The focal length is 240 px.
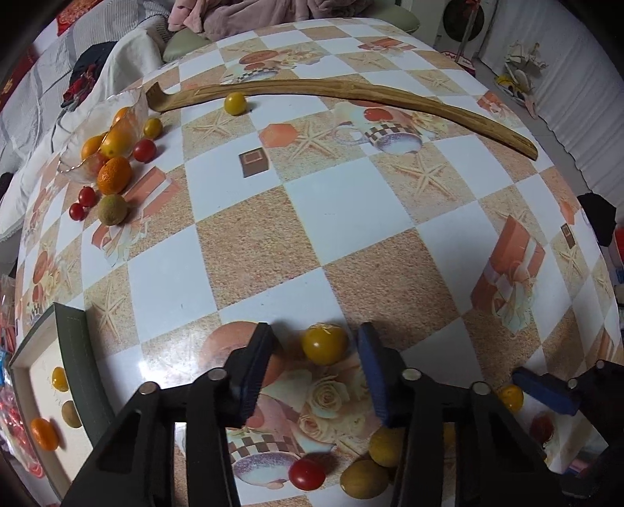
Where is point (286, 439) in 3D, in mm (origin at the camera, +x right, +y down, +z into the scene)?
(-16, 97, 109)

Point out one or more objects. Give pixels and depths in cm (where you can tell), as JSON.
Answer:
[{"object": "yellow tomato", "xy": [324, 344], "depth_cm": 10.7}, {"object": "box", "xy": [74, 351]}, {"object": "long wooden stick", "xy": [351, 91], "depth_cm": 17.7}, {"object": "worktop", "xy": [343, 210], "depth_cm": 14.8}]

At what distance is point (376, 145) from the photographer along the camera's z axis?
165 millimetres

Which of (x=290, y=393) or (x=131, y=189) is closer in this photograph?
(x=290, y=393)

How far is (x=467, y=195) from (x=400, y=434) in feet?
0.547

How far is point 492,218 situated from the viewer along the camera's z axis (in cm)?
14.6

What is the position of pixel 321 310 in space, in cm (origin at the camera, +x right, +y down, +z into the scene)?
(0.4, 2.4, 13.0)

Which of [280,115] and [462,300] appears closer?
[462,300]

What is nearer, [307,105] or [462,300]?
[462,300]

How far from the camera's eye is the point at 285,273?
0.137 m

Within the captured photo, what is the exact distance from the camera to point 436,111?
0.173 m

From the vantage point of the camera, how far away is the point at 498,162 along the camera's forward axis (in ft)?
0.536

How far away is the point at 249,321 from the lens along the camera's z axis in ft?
0.424

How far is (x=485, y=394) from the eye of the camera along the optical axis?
60mm

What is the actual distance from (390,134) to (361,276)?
12.4 cm

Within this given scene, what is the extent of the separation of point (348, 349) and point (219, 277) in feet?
0.281

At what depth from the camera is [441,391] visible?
68 mm
